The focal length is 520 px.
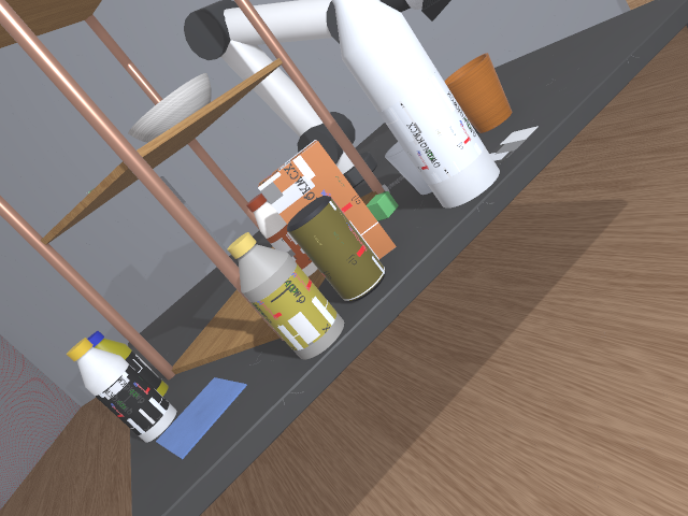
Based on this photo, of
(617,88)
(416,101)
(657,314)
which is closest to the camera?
(416,101)

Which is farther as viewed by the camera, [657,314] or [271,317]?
[657,314]

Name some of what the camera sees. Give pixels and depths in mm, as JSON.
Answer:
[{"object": "cube", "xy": [382, 205], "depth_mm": 810}, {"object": "card", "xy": [511, 144], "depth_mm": 729}, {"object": "can", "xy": [337, 248], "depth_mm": 600}, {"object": "tile", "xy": [200, 416], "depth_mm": 645}]

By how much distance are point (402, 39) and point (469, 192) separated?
0.202 metres

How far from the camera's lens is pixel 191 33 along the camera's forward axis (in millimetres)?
1070

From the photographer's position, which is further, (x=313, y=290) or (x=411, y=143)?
(x=411, y=143)

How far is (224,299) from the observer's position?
1071 mm

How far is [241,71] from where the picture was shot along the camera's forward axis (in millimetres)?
1097

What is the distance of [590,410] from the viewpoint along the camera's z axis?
46.81 inches

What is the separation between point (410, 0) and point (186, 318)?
0.786 metres

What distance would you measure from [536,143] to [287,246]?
1.238ft

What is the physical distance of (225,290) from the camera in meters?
1.128

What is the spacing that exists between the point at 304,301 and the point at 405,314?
1584 millimetres

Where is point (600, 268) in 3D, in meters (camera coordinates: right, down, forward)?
(0.779, 0.031, 1.571)

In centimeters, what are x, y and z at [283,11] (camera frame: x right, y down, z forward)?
(-11.9, -48.5, 101.6)

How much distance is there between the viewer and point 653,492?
96.0 centimetres

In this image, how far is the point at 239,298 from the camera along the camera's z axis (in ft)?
3.148

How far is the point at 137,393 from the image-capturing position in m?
0.678
